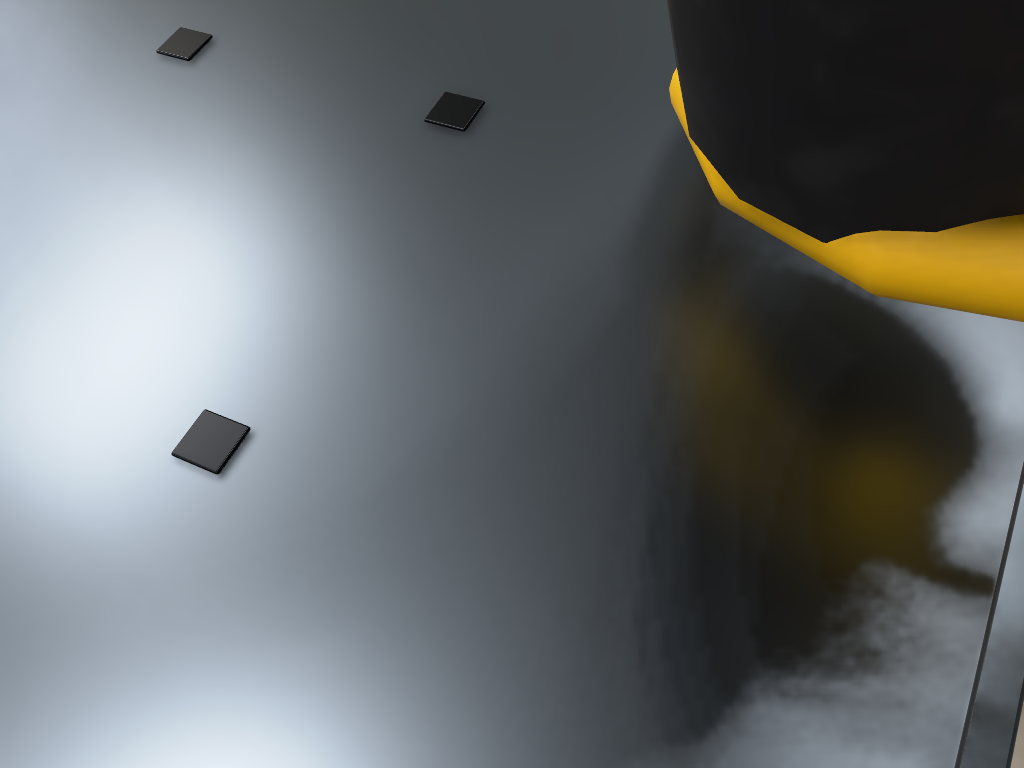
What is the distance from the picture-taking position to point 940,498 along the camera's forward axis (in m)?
0.321

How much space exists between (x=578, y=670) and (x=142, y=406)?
198 mm

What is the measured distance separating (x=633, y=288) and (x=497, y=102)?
13.2 centimetres

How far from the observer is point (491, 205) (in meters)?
0.419

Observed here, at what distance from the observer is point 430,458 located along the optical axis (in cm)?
34.9

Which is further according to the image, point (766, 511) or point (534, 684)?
point (766, 511)

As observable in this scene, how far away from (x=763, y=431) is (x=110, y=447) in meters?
0.243

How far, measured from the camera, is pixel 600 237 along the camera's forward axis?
40.2cm

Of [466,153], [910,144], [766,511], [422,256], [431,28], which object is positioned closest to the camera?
[910,144]

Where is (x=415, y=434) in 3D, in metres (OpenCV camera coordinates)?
(-0.036, 0.019, 0.355)

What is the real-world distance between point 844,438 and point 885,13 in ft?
0.570

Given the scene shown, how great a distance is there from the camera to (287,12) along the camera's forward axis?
1.694ft

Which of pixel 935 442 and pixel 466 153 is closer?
pixel 935 442

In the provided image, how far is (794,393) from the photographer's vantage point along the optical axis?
0.349m

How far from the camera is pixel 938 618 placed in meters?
0.298

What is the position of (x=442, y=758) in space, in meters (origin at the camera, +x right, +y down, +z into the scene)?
(-0.021, 0.112, 0.289)

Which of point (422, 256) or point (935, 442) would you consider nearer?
point (935, 442)

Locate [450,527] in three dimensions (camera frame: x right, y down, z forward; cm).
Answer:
(-2.1, 4.9, 33.2)

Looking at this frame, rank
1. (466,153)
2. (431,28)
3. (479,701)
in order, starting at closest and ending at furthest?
(479,701) < (466,153) < (431,28)

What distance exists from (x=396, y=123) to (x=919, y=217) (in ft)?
0.886

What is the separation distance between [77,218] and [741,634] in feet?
1.116

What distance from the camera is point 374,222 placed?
0.420m

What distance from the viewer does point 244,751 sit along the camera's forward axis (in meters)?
0.295
